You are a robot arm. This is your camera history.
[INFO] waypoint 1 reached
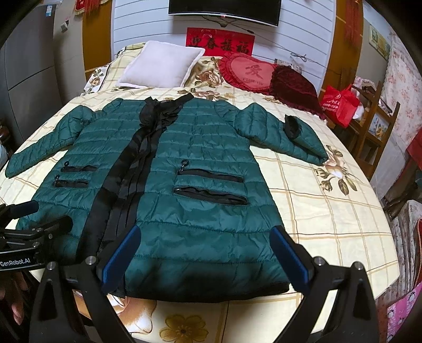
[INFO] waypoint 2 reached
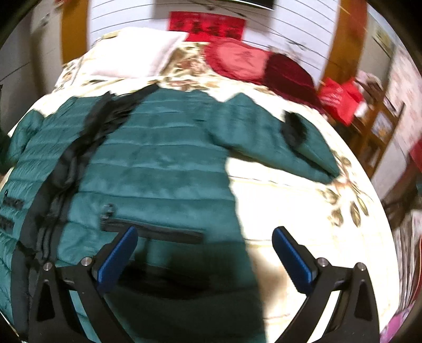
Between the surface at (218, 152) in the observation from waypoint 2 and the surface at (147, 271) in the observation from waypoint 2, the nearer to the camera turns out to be the surface at (147, 271) in the observation from waypoint 2.
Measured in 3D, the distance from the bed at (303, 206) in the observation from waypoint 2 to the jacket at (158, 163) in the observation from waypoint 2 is 22 cm.
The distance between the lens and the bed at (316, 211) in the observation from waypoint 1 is 25 cm.
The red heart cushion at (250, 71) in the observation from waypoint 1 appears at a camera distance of 86 cm.
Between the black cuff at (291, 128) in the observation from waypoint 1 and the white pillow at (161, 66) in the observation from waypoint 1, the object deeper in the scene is the white pillow.
